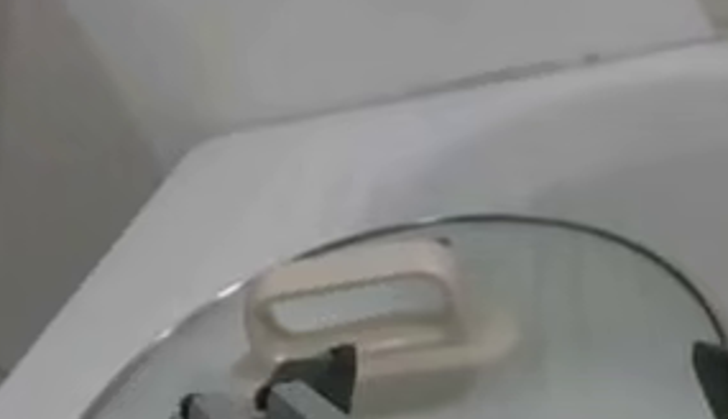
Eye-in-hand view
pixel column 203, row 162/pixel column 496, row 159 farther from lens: pixel column 203, row 162
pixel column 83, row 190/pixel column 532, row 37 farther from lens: pixel column 83, row 190
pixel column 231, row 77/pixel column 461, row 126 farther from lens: pixel column 231, row 77
